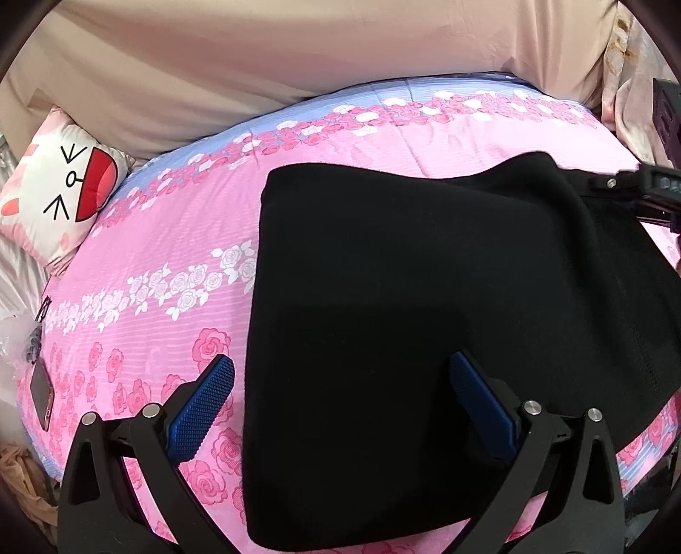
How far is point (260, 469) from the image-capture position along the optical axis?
109 millimetres

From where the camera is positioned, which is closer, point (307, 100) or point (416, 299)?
point (416, 299)

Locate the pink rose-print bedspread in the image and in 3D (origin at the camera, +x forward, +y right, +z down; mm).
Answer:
[178,238], at (274, -195, -48)

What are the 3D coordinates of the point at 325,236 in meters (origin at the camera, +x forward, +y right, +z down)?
(0.188, -0.010, -0.030)

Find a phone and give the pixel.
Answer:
(41, 393)

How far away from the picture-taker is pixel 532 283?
139mm

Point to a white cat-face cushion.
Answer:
(59, 191)

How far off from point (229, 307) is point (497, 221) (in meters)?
0.220

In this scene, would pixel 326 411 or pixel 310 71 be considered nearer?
pixel 326 411

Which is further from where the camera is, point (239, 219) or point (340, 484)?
point (239, 219)

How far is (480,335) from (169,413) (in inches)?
5.96

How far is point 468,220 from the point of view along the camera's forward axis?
172 mm

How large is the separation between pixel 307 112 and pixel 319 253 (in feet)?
1.233

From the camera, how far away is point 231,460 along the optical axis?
129 millimetres

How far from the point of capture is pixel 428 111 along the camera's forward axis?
13.37 inches

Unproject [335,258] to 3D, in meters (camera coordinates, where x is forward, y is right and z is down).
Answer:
(0.176, -0.003, -0.013)

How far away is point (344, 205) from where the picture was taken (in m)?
0.202

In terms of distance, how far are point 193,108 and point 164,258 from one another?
0.361 metres

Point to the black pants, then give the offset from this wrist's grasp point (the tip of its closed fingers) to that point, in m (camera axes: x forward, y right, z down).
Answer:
(425,298), offset (0.018, 0.051, -0.023)

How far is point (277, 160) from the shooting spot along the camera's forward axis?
325 mm

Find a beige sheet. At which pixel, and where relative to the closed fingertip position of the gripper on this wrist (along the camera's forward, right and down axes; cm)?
(297, 56), offset (19.2, -7.1, -41.1)

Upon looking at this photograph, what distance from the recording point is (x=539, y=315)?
0.128m
